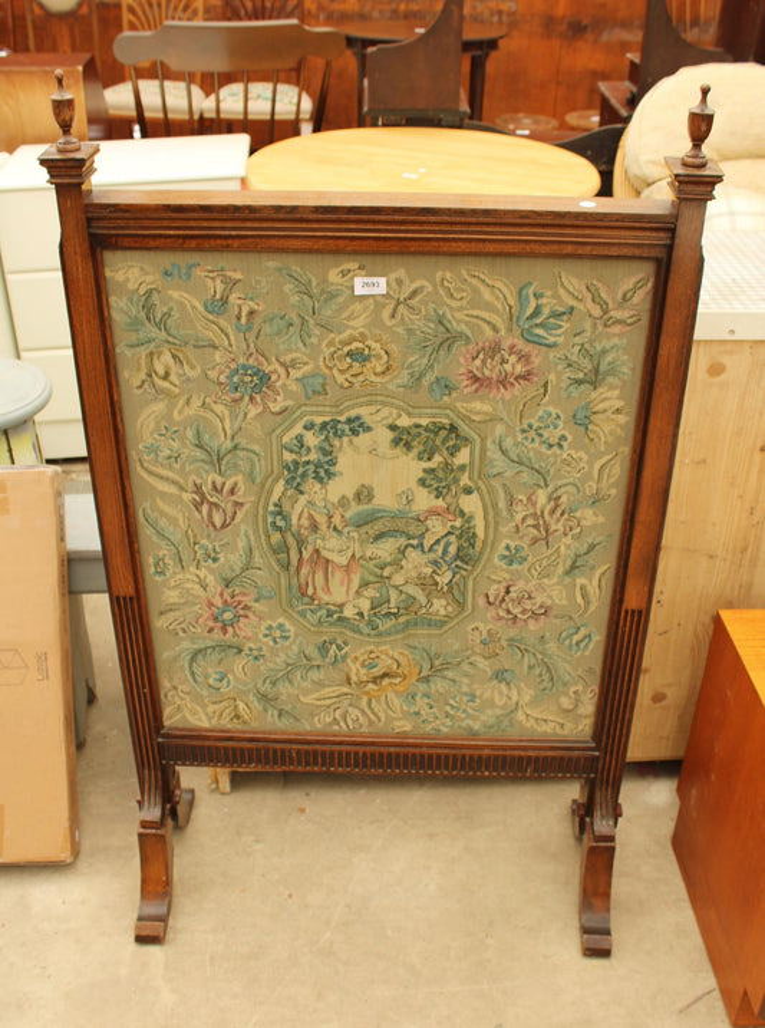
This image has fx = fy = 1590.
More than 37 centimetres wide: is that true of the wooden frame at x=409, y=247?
yes

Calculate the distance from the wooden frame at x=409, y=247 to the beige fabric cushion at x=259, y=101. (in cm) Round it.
about 295 centimetres

